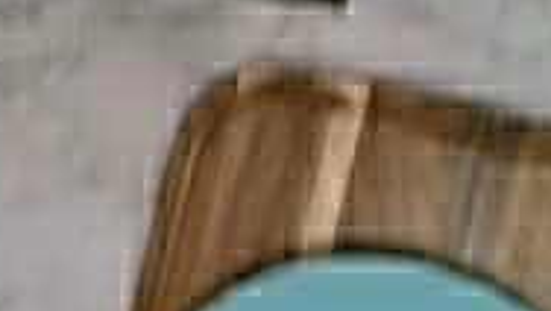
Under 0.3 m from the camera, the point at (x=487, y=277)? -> No.
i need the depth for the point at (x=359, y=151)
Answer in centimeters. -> 44.5 cm.
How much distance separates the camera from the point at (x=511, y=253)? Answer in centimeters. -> 43.6 cm.
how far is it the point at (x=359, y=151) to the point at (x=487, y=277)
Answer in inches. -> 3.3 in.
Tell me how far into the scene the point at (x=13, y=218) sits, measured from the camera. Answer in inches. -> 19.4 in.
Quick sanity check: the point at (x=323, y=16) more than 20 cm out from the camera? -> Yes.
